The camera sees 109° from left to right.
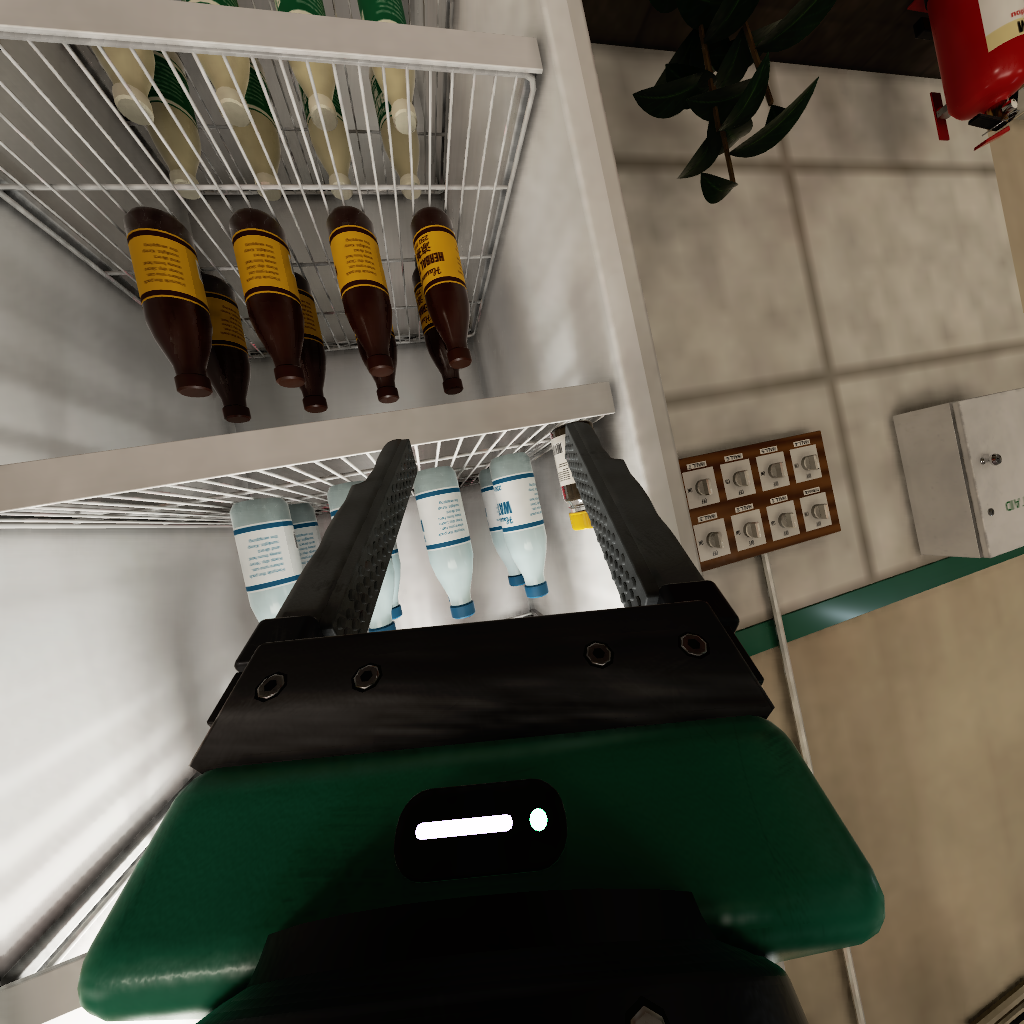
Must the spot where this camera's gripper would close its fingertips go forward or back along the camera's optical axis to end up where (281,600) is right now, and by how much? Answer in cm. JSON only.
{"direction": "forward", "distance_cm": 22.7}

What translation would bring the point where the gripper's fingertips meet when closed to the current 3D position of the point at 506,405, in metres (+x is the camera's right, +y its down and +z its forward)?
(0.006, -0.062, 0.144)

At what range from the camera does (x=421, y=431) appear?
0.960 ft

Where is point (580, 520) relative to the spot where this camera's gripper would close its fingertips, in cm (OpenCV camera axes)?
(7.6, 3.8, 18.2)

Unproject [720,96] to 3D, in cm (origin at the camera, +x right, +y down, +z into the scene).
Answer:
(39.1, -77.9, 67.4)

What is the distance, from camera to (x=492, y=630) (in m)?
0.062

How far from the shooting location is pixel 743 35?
687mm

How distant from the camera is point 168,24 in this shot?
0.263m

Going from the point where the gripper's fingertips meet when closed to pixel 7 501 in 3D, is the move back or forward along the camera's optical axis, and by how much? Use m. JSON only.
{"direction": "forward", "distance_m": 0.066}

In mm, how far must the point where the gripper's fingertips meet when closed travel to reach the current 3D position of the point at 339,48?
388

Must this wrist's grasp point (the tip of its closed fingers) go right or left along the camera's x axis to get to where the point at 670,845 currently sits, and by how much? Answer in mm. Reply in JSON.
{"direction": "right", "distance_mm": 27}

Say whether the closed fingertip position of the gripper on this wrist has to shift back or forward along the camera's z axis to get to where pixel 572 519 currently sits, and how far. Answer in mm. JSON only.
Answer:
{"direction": "forward", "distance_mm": 191}

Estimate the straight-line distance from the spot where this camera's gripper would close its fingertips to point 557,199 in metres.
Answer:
0.345

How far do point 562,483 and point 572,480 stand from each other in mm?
14

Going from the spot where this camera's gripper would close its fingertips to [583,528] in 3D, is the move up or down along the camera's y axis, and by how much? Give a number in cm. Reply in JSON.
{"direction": "down", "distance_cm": 4.5}

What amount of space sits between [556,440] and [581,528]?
0.089m

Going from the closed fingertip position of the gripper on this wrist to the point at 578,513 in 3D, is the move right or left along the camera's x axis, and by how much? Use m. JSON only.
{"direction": "right", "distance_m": 0.074}

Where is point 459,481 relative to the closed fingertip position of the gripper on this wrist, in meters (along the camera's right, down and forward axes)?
(-0.103, -0.036, 0.611)

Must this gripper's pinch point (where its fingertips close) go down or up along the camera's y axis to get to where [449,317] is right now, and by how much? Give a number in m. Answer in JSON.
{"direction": "up", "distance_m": 0.215}
